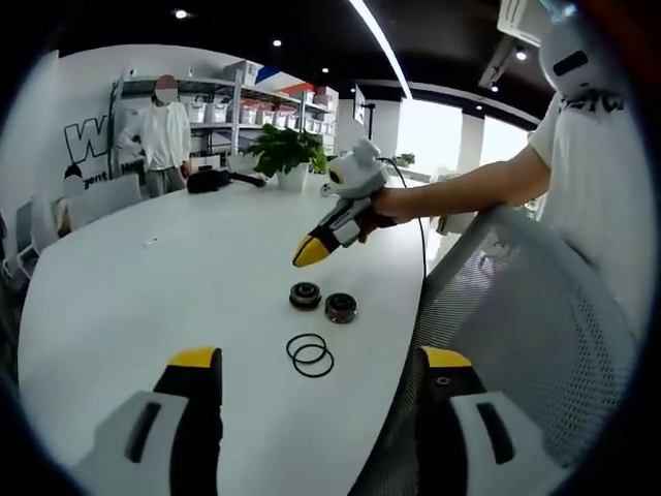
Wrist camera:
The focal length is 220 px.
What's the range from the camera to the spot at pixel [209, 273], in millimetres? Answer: 339mm.
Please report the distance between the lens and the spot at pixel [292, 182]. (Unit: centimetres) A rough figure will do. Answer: 92cm from the camera.
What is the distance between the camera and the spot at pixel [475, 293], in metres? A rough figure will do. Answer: I'd estimate 0.24m.
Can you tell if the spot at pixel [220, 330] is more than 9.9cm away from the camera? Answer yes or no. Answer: Yes.
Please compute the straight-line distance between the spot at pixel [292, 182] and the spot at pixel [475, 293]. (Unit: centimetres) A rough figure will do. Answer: 85cm or so.
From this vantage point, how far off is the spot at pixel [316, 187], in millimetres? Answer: That's 1036mm.
